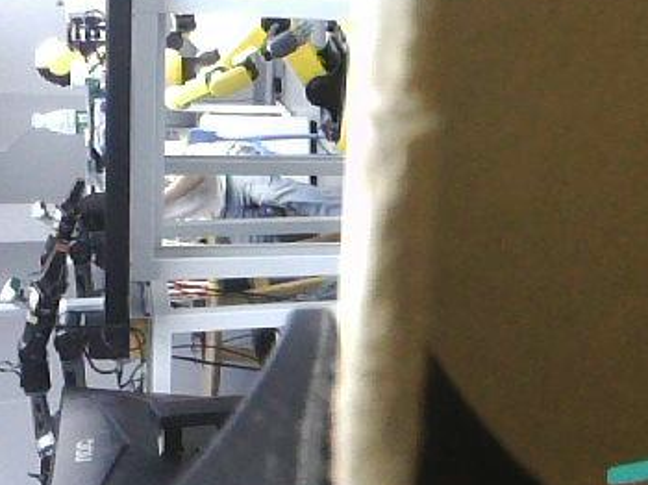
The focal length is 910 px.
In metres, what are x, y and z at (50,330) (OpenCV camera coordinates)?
(-0.553, 0.175, 1.913)

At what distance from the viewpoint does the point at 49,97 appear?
476.5cm

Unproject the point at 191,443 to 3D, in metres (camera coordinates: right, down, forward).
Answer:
(-0.214, 0.322, 1.546)

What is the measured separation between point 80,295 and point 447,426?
219.9 cm

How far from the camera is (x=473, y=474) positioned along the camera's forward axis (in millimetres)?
81

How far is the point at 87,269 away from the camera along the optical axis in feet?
7.062

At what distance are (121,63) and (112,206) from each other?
26.9 centimetres

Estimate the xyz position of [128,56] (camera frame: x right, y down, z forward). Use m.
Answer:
(-0.361, -0.344, 1.674)

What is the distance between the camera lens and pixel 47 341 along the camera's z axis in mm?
1910

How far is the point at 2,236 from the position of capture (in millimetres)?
4927

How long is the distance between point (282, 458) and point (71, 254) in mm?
2147

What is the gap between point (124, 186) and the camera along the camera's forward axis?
1732 mm

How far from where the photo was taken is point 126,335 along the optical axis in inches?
72.22

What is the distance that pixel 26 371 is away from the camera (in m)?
1.884

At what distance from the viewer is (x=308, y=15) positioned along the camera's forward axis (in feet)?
5.788

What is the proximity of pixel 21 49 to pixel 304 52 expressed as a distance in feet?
6.440

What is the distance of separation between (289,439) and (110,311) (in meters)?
1.765

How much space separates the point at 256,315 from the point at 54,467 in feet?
1.924
